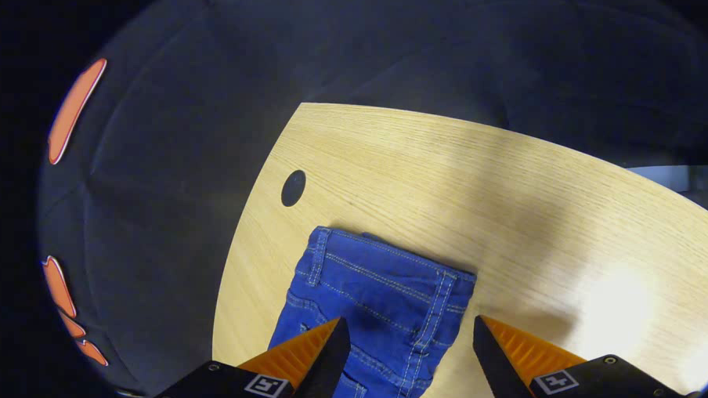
Comparing pixel (226,141) and the wooden table located at (528,197), the smaller distance from the camera belongs to the wooden table located at (528,197).
Comparing pixel (352,79) and pixel (383,253), the smaller distance from the camera belongs to pixel (383,253).
Comparing pixel (473,63) and pixel (316,392), the smaller distance from the camera belongs to pixel (316,392).
Looking through the camera, pixel (335,313) is about 20 cm away.
